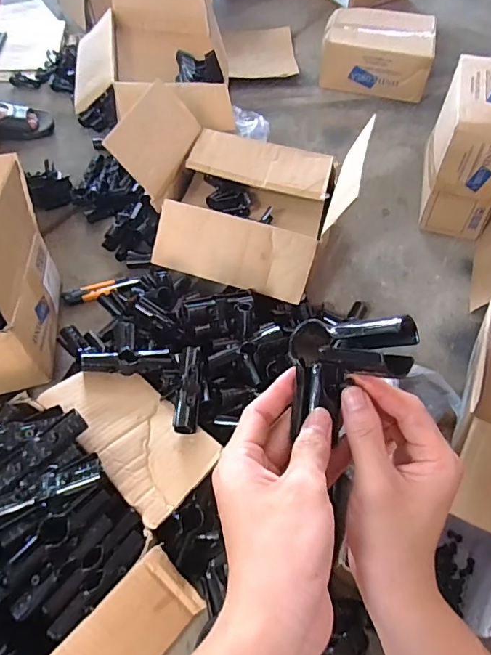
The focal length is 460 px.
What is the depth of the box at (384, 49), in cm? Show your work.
Edges: (321, 55), (435, 55)
True size ≈ 37.0 cm
Apparent size = 435 - 321 = 114 px
Depth = focal length * true size / apparent size = 460 * 37.0 / 114 = 149.3 cm
